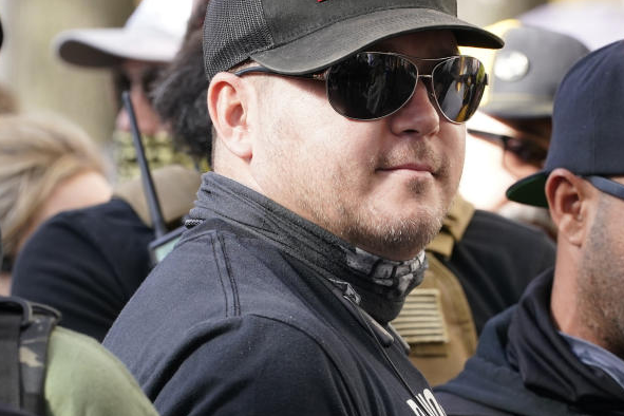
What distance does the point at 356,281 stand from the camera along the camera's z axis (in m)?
2.85

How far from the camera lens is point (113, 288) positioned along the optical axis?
151 inches

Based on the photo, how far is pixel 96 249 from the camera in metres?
3.91

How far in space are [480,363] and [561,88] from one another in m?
0.73

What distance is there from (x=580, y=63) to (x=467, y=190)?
993mm

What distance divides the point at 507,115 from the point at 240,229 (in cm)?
204

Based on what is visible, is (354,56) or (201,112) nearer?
(354,56)

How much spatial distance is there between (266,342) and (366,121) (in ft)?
1.88

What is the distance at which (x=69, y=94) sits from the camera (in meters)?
9.98

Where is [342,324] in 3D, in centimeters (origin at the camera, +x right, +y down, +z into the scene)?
(5, 20, 274)

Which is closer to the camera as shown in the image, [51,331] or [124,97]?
[51,331]

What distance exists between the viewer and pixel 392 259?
2863 millimetres

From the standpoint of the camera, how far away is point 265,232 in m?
2.82

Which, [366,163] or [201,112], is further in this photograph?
[201,112]

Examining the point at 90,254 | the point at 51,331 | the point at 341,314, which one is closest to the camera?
the point at 51,331

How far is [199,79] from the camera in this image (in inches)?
161

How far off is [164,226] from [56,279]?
1.03ft

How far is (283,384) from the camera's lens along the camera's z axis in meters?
2.44

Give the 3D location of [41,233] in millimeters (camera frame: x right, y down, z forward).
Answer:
(-675, 65, 3980)

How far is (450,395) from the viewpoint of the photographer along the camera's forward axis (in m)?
3.58

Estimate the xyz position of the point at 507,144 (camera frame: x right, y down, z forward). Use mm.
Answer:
(582, -191, 4812)

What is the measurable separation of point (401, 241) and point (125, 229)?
4.28ft

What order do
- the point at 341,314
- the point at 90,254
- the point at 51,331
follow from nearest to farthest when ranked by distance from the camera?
the point at 51,331
the point at 341,314
the point at 90,254
